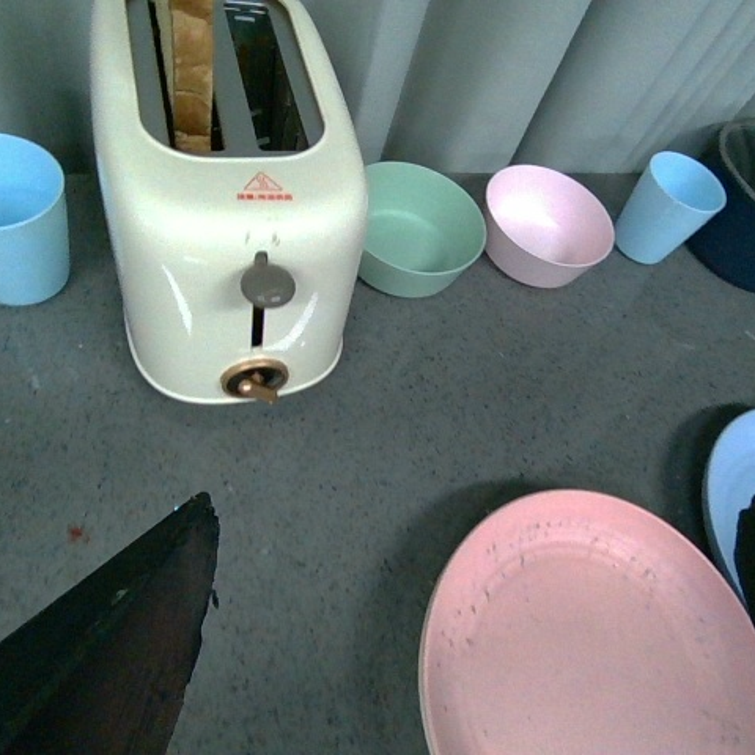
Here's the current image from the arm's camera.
Looking down the gripper's axis, the fingertips are behind the pink plate at pixel (x=584, y=633) by 7.1 in.
From the hand's current position, the pink plate at pixel (x=584, y=633) is to the right.
From the wrist cam's viewpoint, getting the tool on the pink plate at pixel (x=584, y=633) means going down.
